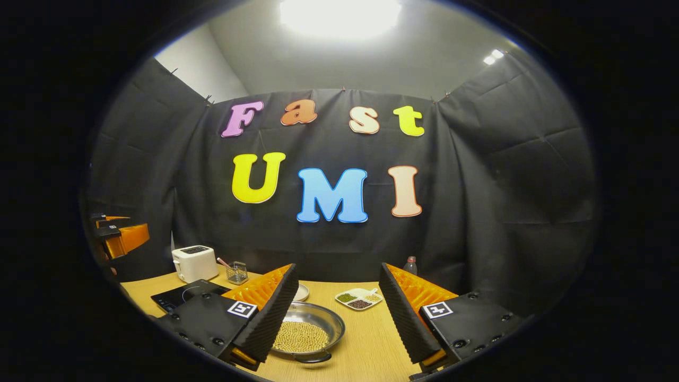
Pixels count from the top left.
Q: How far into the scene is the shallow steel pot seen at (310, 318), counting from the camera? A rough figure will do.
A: about 42 cm
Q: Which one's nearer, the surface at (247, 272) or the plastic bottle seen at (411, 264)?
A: the plastic bottle seen at (411, 264)
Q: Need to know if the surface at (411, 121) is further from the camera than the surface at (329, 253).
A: yes
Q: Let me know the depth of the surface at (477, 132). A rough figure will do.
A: about 65 cm
